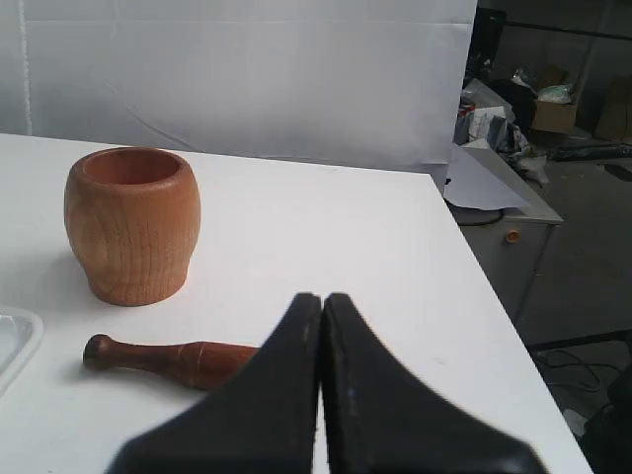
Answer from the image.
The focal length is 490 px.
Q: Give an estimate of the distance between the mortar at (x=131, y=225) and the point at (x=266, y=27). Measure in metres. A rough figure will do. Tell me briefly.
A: Going straight from the mortar at (x=131, y=225) to the point at (x=266, y=27) covers 0.45 m.
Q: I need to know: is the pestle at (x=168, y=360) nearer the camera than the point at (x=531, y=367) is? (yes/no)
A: yes
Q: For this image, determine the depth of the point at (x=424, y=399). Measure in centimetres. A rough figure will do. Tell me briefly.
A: The distance from the camera to the point at (x=424, y=399) is 7 cm.
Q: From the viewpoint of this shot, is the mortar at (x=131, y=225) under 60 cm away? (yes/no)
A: yes
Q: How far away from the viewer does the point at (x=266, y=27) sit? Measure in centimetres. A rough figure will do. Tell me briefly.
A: Measured from the camera, the point at (x=266, y=27) is 71 cm away.
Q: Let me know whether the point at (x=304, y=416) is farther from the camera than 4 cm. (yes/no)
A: yes
